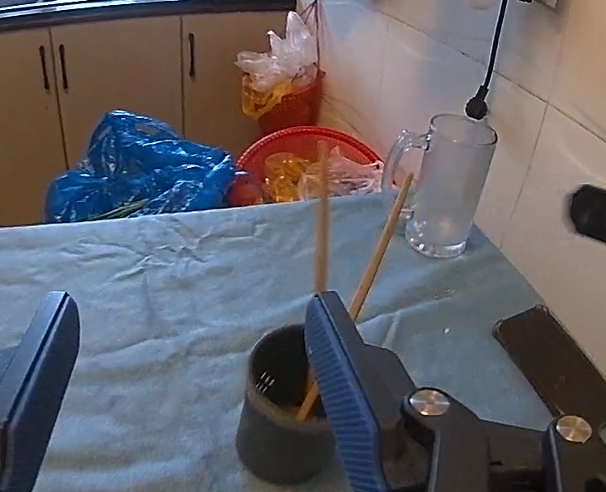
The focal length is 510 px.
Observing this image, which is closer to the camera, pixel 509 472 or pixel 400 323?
pixel 509 472

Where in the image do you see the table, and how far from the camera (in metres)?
(115, 282), 0.496 metres

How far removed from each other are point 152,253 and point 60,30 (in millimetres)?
978

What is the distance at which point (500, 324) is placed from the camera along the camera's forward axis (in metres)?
0.507

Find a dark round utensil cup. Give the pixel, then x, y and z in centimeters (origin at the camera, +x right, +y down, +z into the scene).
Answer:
[280,424], at (-1.0, 11.0, 30.2)

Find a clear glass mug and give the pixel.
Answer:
[446, 191]

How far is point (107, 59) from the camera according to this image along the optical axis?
1.264 m

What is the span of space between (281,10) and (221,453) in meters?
1.305

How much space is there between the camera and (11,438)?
7.3 centimetres

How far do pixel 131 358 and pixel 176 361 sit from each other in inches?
1.56

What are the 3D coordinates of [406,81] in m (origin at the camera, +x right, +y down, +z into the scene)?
(0.213, -0.315, 0.962)

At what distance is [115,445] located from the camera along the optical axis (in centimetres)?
35.6

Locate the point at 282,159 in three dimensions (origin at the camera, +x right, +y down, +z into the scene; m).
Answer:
(-0.041, -0.174, 1.030)

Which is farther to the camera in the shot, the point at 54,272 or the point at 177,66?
the point at 177,66

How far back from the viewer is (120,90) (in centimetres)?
133.0

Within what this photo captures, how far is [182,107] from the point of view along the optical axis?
1.434 meters

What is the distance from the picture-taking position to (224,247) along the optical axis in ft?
1.855

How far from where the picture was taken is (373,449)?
3.39 inches

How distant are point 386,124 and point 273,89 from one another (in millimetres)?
337

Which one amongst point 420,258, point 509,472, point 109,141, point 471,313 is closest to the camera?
point 509,472

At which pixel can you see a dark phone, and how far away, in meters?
(554, 366), 0.466 meters
